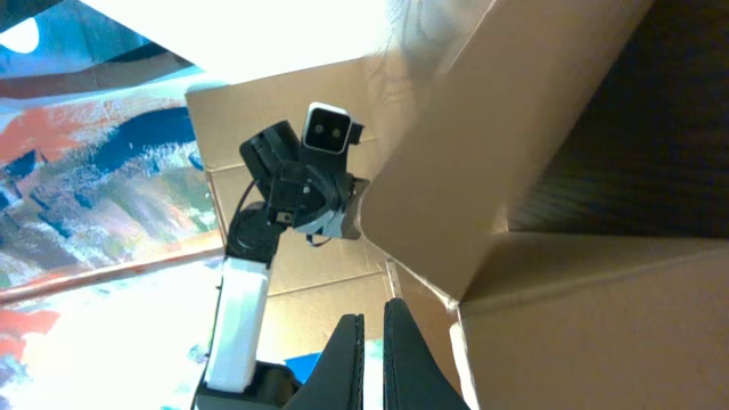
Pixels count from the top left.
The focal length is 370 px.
Assess if the surface at column 248, row 155 is at a larger distance from the camera than the surface at column 171, row 223.
Options: Yes | No
Answer: No
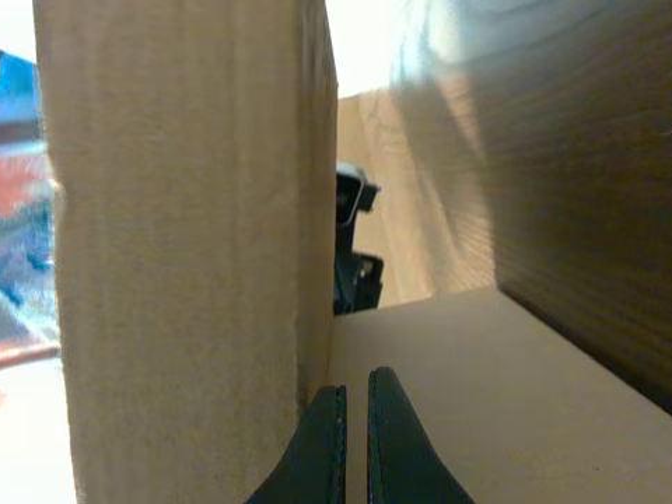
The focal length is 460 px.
Assess if the surface at column 18, row 354 is at a larger distance from the camera than the surface at column 259, row 437.
Options: Yes | No
Answer: Yes
